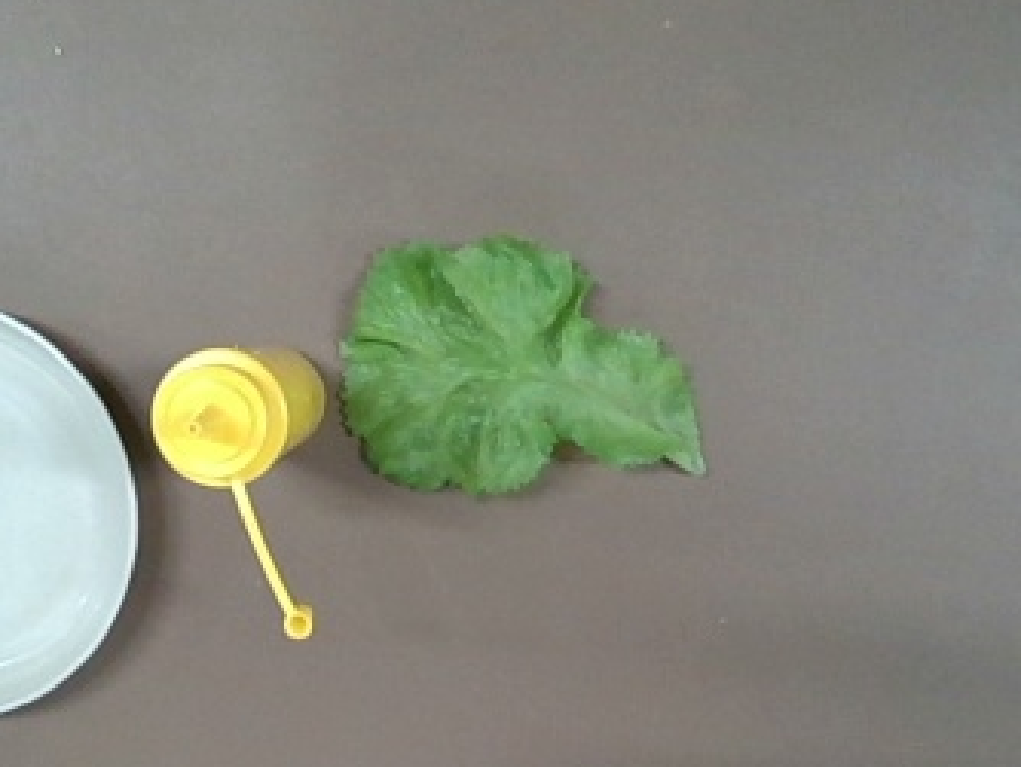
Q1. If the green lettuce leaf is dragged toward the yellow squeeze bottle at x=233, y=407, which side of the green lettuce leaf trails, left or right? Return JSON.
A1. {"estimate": "right"}

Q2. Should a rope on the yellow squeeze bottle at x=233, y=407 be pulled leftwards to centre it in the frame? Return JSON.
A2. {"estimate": "no"}

